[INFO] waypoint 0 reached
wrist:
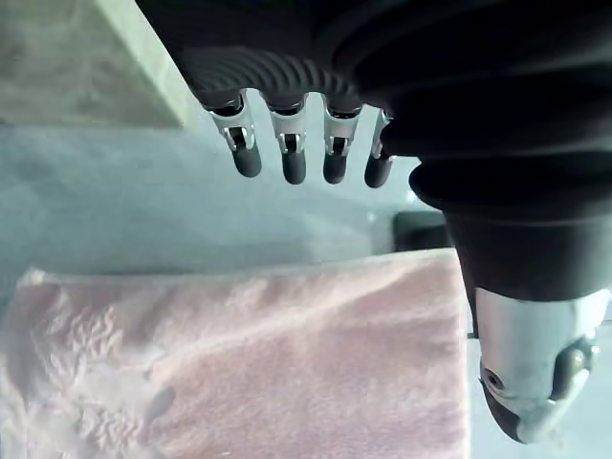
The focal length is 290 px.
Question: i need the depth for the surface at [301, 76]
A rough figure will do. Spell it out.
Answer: Eight centimetres

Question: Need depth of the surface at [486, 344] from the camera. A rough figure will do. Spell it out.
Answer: Eight centimetres

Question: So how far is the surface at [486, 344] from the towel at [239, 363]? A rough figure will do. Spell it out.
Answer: Seventeen centimetres

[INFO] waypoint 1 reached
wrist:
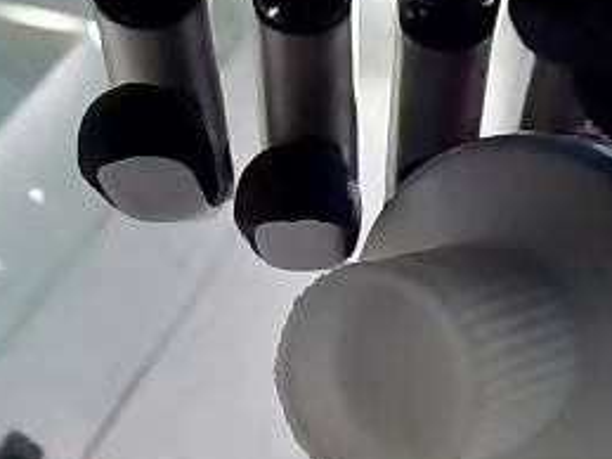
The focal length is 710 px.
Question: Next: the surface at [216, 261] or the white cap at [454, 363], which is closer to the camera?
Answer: The white cap at [454, 363]

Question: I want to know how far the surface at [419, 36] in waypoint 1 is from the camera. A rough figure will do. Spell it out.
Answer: Eleven centimetres

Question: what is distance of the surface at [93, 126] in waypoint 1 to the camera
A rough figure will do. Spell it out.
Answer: Twelve centimetres

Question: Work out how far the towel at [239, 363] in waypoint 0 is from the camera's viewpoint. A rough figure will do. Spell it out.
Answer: Twenty-one centimetres

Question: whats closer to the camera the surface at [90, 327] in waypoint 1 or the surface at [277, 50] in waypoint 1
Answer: The surface at [277, 50] in waypoint 1

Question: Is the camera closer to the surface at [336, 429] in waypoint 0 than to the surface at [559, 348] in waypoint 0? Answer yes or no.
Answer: No

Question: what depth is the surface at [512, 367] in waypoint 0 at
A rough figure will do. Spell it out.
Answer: Eight centimetres

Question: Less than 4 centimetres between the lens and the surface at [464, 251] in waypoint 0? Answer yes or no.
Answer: No

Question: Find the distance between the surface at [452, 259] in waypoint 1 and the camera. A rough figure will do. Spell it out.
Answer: Eight centimetres

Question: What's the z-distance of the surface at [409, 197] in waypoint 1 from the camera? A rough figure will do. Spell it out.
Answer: Eleven centimetres

